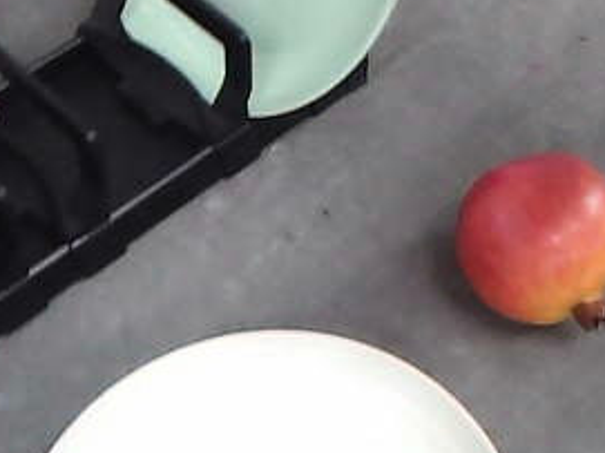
- If I'm looking through this camera, how far away is the surface at (x=485, y=322)? (Unit: cm)
- Around 48.7 cm
- If you measured from the camera, would the surface at (x=159, y=54) or the surface at (x=597, y=257) be closer?
- The surface at (x=597, y=257)
- Give me the depth of the surface at (x=338, y=400). (Unit: cm)
- Around 44.8 cm
